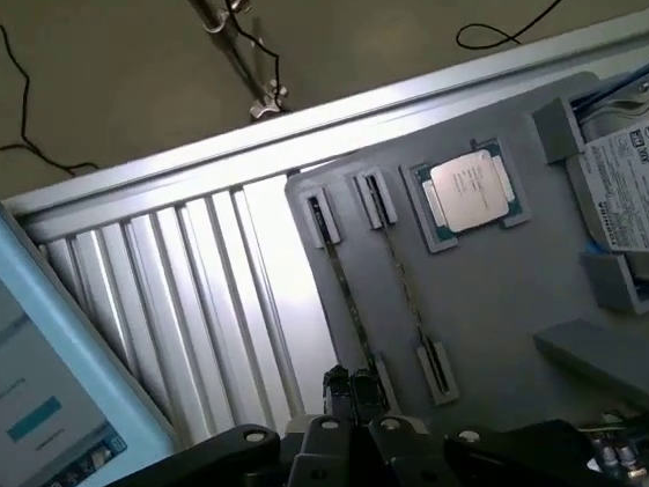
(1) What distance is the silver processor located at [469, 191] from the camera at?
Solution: 27.4 cm
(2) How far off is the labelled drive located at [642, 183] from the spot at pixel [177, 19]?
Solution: 127.2 cm
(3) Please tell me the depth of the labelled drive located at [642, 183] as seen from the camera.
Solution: 21.6 cm
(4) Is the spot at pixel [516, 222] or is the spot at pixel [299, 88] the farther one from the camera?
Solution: The spot at pixel [299, 88]
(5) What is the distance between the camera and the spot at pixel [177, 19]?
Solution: 121.3 cm
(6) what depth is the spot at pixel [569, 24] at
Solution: 117.1 cm
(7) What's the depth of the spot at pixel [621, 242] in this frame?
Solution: 24.7 cm
